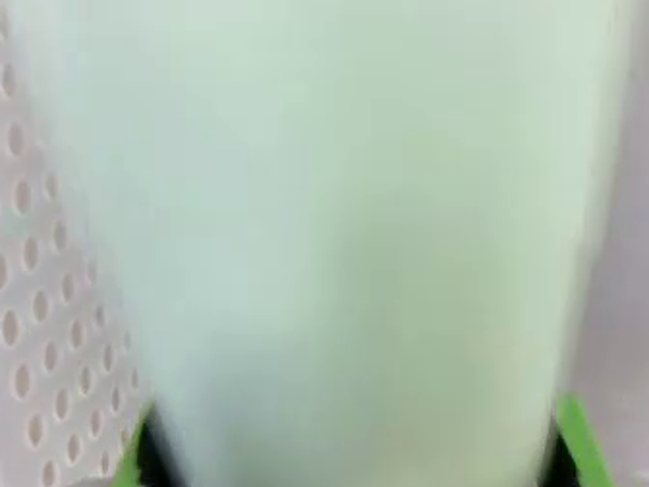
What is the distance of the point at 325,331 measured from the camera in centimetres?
9.2

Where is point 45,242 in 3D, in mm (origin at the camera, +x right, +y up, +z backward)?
(-62, 0, -149)

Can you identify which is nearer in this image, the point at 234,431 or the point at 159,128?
the point at 159,128

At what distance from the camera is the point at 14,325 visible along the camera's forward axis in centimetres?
13.7

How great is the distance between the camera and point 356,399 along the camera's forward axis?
97mm

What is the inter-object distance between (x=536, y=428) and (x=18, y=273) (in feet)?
0.346

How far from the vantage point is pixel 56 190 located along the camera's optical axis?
153mm

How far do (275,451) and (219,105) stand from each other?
53 millimetres

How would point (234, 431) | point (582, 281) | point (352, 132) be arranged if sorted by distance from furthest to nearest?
point (582, 281) → point (234, 431) → point (352, 132)

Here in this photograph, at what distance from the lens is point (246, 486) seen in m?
0.110

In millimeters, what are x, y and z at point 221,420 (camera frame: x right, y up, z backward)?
(-16, -27, -103)

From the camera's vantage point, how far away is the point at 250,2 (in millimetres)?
73

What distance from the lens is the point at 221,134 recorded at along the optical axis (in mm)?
80

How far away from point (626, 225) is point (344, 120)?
0.134m

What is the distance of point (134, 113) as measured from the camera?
0.269 feet

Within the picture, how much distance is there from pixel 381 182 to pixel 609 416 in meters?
0.147

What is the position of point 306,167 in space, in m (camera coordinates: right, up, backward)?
(-0.002, 0.009, -0.081)

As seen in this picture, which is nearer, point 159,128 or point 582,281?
point 159,128

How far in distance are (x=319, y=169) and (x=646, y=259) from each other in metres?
0.139

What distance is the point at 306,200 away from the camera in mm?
83

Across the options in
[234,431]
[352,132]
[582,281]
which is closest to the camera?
[352,132]

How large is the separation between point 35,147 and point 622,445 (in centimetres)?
18.0
